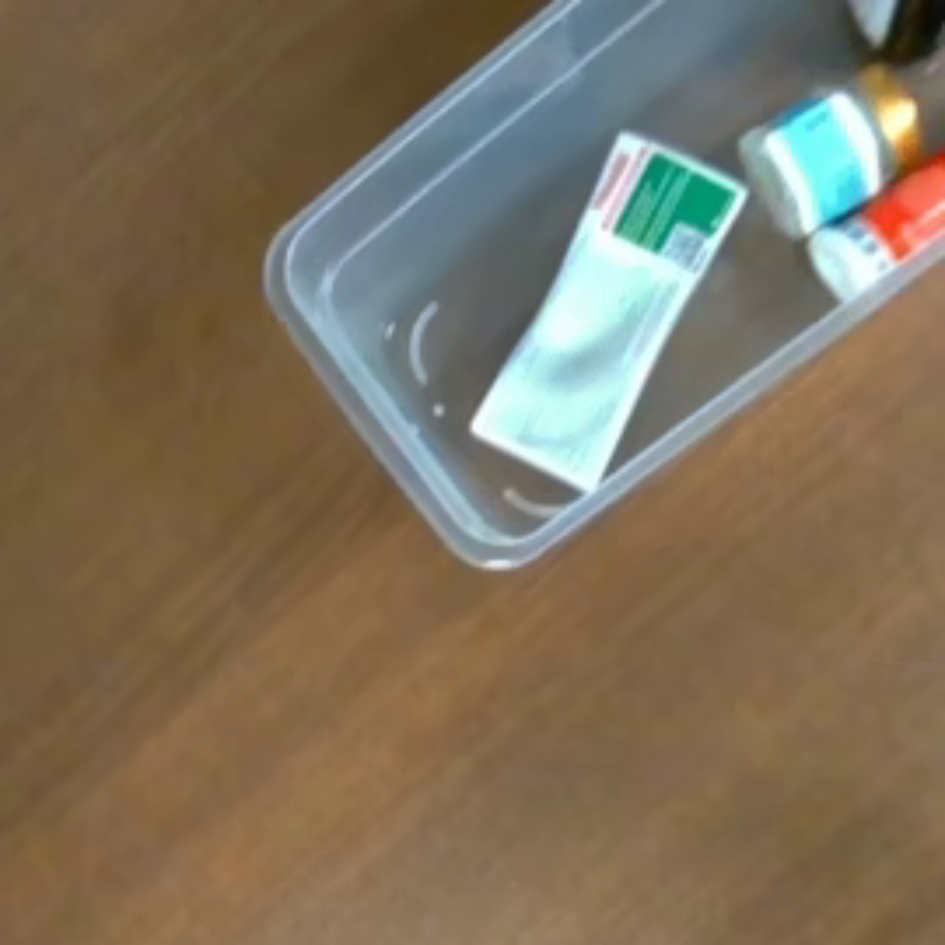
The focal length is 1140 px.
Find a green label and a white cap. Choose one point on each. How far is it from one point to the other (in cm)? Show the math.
Green label: pixel (677, 197), depth: about 40.6 cm
White cap: pixel (848, 253), depth: about 39.5 cm
Offset across the image: about 6.3 cm
Depth offset = 40.6 - 39.5 = 1.1 cm
Total distance = sqrt(offset across the image^2 + depth offset^2) = sqrt(6.3^2 + 1.1^2) = 6.4 cm
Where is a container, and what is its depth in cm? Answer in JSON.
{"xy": [414, 264], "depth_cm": 42.4}
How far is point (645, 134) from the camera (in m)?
0.440
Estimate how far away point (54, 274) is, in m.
0.474
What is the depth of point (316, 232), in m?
0.364
